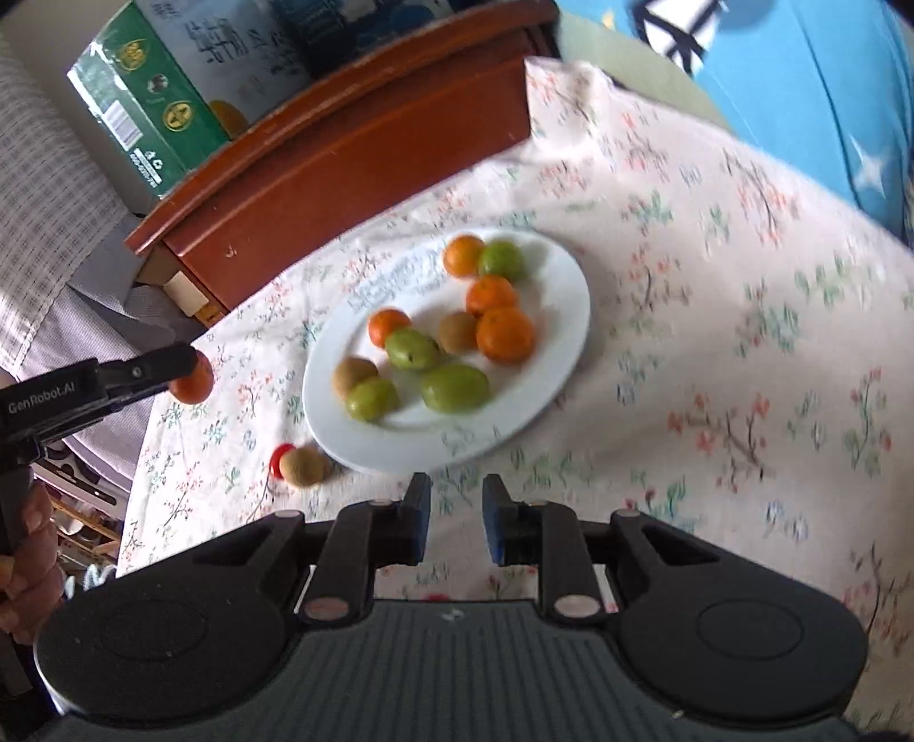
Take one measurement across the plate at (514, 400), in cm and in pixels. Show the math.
Actual span ≈ 20.4 cm
Edges: (320, 446), (573, 256)
Span in the image = sqrt((573 - 320)^2 + (446 - 256)^2) = 316 px
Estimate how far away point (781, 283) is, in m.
0.165
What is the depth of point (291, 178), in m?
0.364
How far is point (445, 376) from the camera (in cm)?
22.8
